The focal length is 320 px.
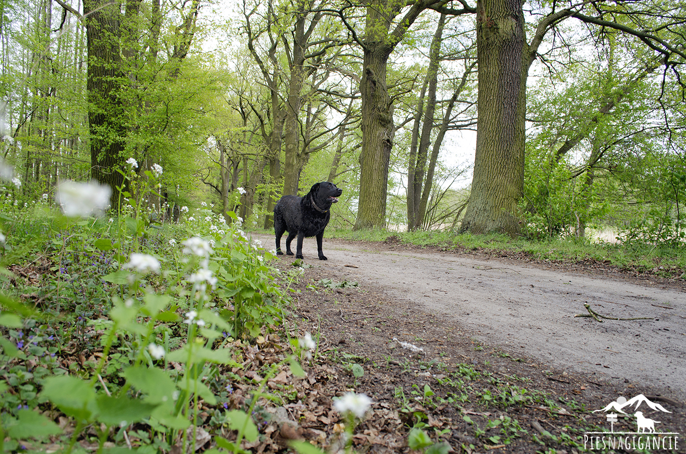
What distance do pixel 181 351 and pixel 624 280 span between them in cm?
633

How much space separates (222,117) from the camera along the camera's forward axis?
64.7 feet

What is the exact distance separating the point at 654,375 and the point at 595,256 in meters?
5.04

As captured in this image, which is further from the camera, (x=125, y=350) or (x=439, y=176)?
(x=439, y=176)

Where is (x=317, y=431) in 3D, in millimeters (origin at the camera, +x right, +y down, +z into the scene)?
(-118, 933, 1452)

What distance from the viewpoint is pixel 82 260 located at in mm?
2566

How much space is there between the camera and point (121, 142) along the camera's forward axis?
9.80 m

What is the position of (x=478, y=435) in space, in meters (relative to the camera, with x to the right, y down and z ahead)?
(0.65, 1.00, 1.53)

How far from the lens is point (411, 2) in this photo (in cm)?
1069

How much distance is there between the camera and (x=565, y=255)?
639cm

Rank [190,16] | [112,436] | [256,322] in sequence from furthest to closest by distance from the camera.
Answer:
[190,16], [256,322], [112,436]

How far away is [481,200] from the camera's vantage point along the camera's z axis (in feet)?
28.8

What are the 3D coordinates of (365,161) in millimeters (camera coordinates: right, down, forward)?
(883, -2568, 12438)

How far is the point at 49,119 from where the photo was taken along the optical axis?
14430 millimetres

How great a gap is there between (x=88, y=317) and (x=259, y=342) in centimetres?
99

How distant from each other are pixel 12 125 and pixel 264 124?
13.6 meters

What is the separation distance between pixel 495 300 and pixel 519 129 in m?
6.73

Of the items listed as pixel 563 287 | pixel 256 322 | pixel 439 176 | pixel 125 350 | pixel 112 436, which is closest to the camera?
pixel 112 436

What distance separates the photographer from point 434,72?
16891 millimetres

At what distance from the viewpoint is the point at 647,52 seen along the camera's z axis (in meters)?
12.5

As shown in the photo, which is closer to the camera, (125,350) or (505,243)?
(125,350)

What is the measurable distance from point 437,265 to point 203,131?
1113 cm

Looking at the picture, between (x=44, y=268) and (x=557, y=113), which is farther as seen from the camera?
(x=557, y=113)
